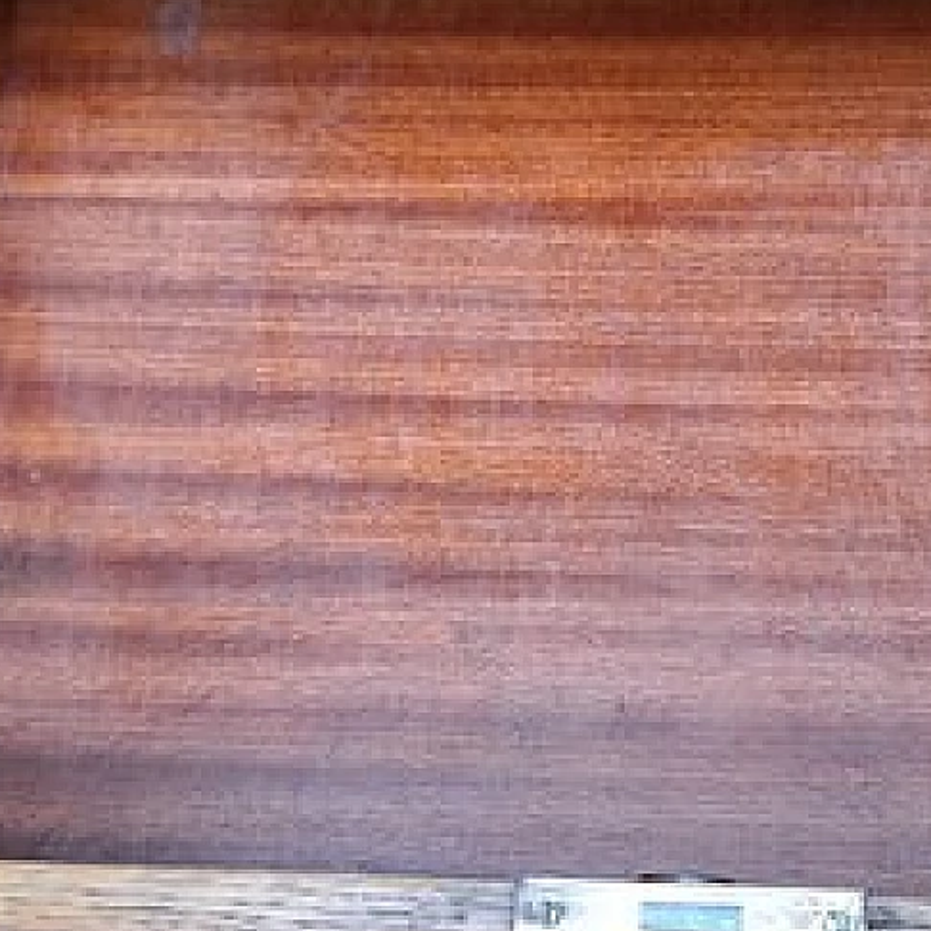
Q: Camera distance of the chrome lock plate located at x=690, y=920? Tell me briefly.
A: Approximately 21.8 inches.
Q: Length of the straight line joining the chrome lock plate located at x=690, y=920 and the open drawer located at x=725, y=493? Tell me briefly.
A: Roughly 5.5 inches.
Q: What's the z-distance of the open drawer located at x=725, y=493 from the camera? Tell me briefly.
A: Looks like 26.4 inches.
